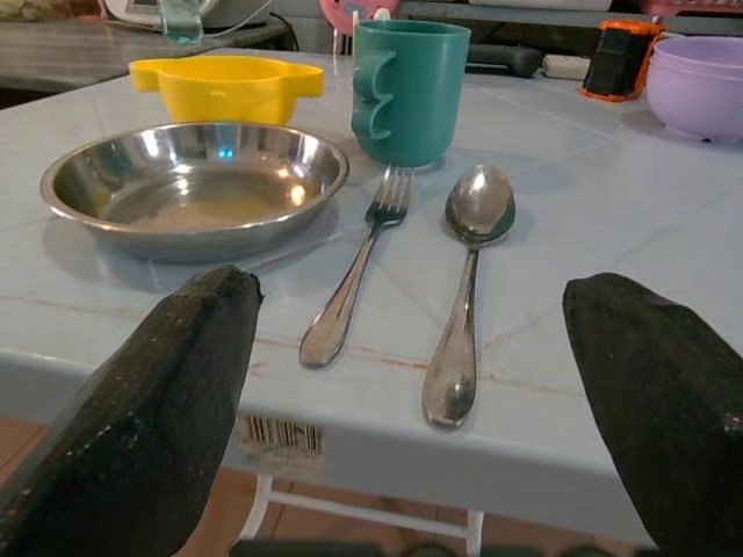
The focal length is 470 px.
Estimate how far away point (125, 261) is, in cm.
23.2
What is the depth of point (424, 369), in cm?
17.8
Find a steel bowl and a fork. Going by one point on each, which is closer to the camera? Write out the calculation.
Steel bowl: at (204, 190), depth ≈ 29.4 cm
Fork: at (323, 339), depth ≈ 18.8 cm
Depths: 18.8 < 29.4
Closer: fork
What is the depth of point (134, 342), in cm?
6.7
